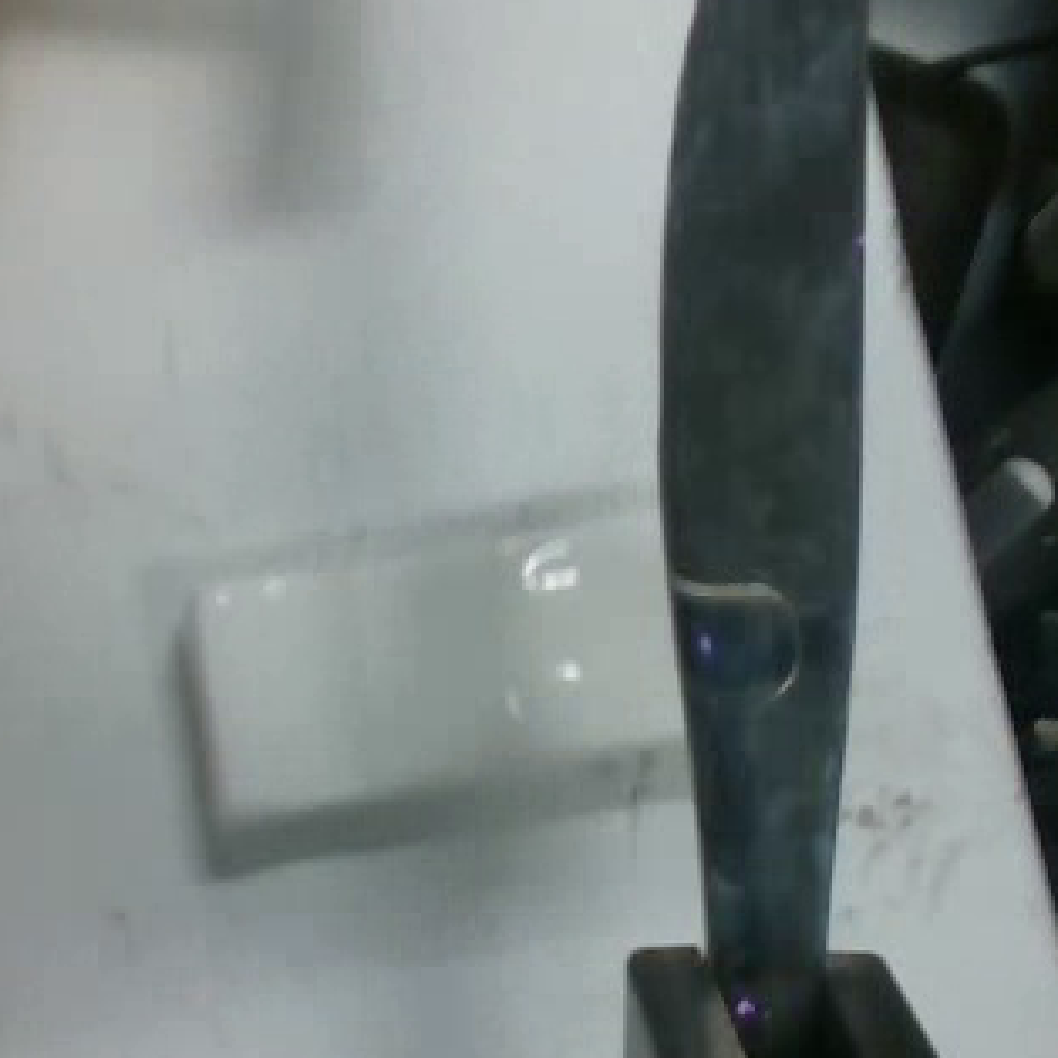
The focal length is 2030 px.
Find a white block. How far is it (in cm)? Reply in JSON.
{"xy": [422, 692], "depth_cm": 25.0}
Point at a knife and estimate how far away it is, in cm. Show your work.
Location: (776, 463)
Opposite edges: (662, 438), (861, 442)
Span in pixels = sqrt((861 - 662)^2 + (442 - 438)^2) = 199 px
Actual span: about 1.7 cm
Depth = focal length * actual span / span in pixels = 2030 * 1.7 / 199 = 17.3 cm
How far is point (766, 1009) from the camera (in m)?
0.18
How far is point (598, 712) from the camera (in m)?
0.26
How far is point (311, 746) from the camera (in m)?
0.25
